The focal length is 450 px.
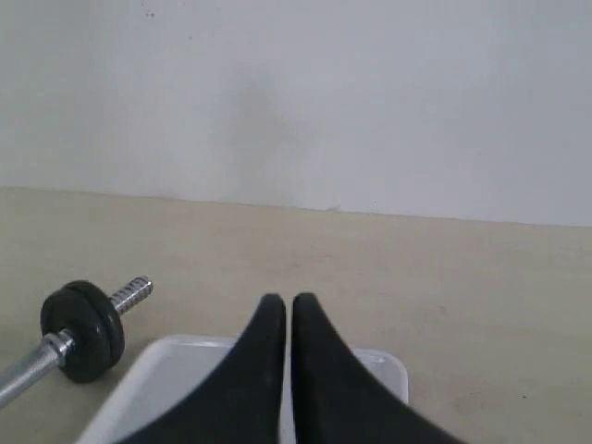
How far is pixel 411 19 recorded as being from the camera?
1.903 ft

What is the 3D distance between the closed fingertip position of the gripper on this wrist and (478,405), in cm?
32.4

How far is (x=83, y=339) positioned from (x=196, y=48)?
472 mm

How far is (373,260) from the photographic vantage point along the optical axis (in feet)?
1.955

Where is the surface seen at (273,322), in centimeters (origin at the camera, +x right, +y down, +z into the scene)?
(-0.5, 2.6, 9.8)

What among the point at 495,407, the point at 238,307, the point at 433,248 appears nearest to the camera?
the point at 495,407

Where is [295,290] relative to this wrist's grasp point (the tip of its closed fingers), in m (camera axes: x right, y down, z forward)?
(0.002, 0.074, 0.431)

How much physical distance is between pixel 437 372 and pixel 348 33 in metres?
0.436

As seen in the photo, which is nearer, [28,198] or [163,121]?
[163,121]

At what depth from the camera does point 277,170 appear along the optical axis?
2.459ft

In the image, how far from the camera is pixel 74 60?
0.822 m

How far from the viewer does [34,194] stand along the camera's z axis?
996 mm

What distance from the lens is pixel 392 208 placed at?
701 mm

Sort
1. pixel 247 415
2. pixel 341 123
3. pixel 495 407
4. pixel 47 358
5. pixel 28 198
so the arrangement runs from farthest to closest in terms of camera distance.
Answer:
pixel 28 198
pixel 341 123
pixel 47 358
pixel 495 407
pixel 247 415

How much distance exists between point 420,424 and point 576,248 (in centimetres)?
60.7

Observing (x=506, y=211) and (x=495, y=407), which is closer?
(x=495, y=407)

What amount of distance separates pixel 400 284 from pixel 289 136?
299 millimetres

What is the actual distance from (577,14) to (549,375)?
0.387 m

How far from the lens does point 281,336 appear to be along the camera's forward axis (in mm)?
94

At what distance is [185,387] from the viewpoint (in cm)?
42.7

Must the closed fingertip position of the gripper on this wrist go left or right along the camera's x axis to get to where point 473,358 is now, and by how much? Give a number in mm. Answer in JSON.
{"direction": "right", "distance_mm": 165}

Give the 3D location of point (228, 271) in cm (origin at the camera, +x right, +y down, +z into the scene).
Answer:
(-8.9, 9.1, 60.9)

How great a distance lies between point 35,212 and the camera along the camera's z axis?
895 mm

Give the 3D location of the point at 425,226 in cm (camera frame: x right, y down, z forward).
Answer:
(19.2, 3.4, 66.8)

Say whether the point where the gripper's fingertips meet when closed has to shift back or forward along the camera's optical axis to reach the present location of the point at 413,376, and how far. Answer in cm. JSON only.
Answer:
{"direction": "forward", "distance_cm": 29.0}

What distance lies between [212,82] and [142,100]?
0.149m

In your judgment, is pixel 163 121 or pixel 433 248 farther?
pixel 163 121
